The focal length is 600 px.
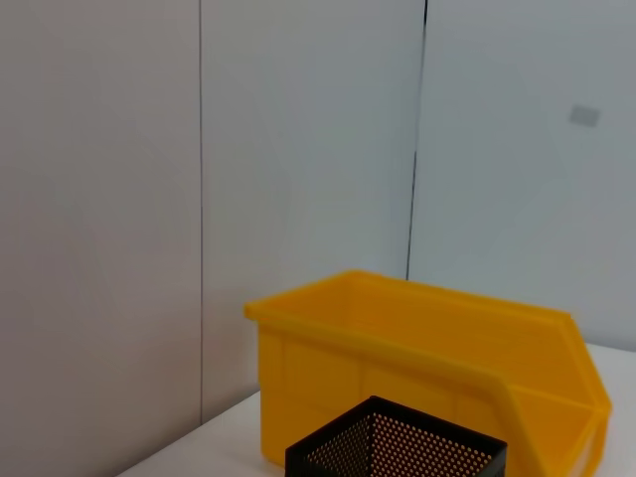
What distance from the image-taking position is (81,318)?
40.5 cm

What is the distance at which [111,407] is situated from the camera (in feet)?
1.429

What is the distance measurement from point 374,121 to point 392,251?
18.0cm

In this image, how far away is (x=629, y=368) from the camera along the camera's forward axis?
2.121ft

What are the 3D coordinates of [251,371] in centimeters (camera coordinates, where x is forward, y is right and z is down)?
(56.8, -5.6, 12.2)

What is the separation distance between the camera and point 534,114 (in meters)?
0.722

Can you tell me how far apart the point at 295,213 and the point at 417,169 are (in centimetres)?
27.2

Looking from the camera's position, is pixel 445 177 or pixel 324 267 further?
pixel 445 177

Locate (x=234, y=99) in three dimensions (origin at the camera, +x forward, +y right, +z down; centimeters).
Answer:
(49.7, -6.3, -11.6)

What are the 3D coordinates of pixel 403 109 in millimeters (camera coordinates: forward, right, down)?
(758, 116, -165)

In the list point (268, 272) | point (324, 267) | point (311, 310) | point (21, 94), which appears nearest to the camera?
point (21, 94)

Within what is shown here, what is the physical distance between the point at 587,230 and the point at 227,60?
471 millimetres

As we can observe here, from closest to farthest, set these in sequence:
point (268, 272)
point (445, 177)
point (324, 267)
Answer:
1. point (268, 272)
2. point (324, 267)
3. point (445, 177)

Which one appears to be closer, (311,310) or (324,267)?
(311,310)

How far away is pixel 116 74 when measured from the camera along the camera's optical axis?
402mm

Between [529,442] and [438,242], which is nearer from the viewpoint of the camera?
[529,442]

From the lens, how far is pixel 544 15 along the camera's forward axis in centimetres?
70.1

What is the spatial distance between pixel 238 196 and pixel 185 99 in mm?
97

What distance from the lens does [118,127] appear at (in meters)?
0.409

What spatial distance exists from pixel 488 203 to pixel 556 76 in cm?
16.6

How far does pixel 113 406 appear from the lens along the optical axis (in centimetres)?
43.7

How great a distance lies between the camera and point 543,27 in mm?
703

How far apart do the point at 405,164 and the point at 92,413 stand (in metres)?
0.505
